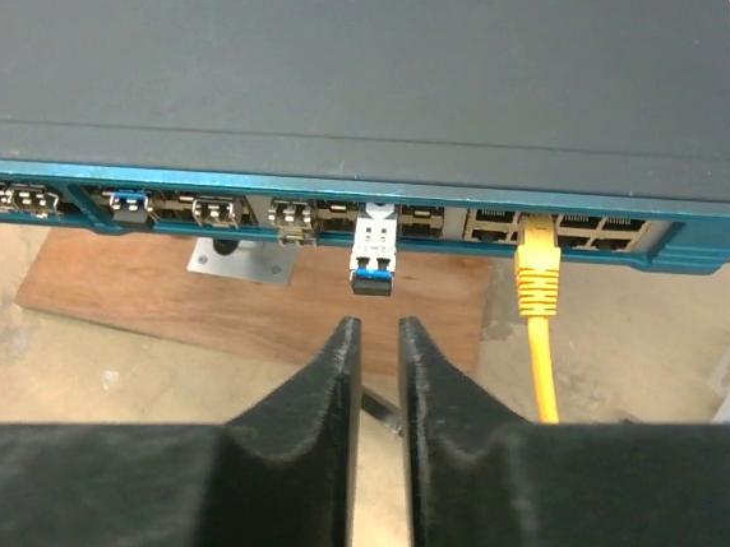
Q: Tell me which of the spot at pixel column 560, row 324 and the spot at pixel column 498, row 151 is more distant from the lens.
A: It's the spot at pixel column 560, row 324.
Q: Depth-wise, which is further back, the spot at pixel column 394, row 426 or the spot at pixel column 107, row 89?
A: The spot at pixel column 394, row 426 lies farther out.
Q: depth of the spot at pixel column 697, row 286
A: Maybe 42.5 centimetres.
